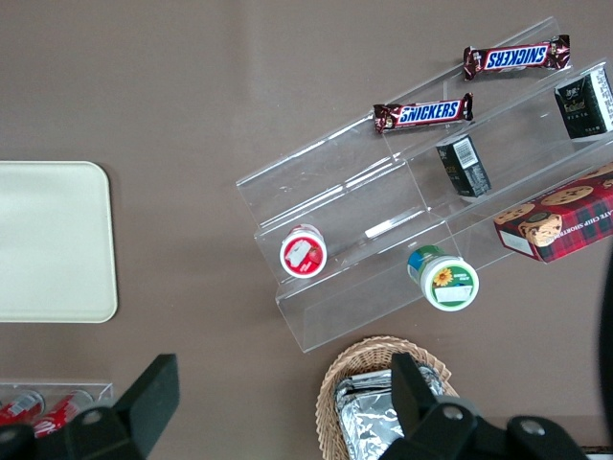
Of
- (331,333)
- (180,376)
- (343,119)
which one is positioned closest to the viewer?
(331,333)

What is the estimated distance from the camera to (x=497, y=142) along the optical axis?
0.56m

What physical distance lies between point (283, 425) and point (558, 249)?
504 millimetres

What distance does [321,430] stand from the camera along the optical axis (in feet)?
1.93

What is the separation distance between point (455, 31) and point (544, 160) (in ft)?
0.74

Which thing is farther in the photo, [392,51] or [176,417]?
[176,417]

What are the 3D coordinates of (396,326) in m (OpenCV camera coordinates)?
(0.134, 0.159, 0.610)

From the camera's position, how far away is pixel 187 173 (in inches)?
22.50

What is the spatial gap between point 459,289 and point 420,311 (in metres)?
0.27

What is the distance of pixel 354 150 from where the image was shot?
1.832 feet

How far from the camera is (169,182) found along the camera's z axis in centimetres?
57.5

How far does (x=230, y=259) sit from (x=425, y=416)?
20.22 inches

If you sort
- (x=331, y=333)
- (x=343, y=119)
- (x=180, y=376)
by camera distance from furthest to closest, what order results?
(x=180, y=376)
(x=343, y=119)
(x=331, y=333)

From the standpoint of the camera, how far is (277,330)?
2.008 feet

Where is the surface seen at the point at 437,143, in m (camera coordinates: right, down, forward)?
(0.169, -0.114, 0.516)

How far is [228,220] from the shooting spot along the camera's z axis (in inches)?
22.90

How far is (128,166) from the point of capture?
572 mm

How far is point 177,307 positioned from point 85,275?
0.15m

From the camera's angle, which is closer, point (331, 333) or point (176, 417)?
point (331, 333)

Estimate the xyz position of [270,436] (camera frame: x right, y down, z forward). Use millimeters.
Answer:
(-70, 351, 640)

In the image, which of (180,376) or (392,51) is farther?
(180,376)

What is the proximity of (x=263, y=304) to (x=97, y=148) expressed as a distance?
1.127ft

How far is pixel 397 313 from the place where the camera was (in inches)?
23.87
